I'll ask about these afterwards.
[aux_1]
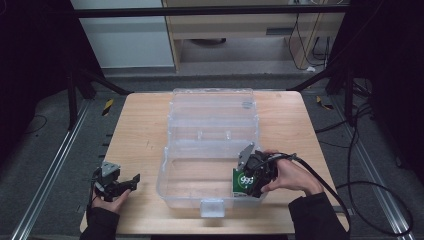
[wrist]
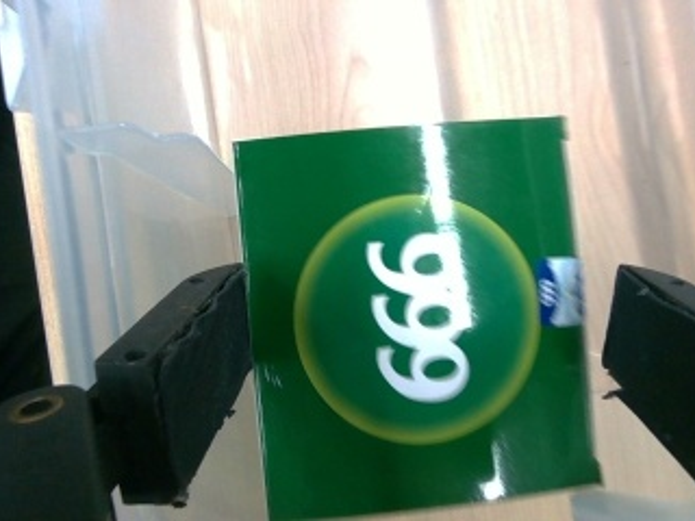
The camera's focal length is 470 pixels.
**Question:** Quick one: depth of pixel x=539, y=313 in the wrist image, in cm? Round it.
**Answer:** 10

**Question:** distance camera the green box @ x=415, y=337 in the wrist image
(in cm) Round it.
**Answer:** 10

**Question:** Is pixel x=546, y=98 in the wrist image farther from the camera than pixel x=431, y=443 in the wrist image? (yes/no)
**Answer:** yes

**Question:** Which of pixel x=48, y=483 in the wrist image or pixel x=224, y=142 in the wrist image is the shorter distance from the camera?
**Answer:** pixel x=48, y=483 in the wrist image

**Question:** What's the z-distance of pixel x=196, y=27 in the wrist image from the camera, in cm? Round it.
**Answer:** 19

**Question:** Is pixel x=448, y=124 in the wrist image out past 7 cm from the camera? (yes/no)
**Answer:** yes

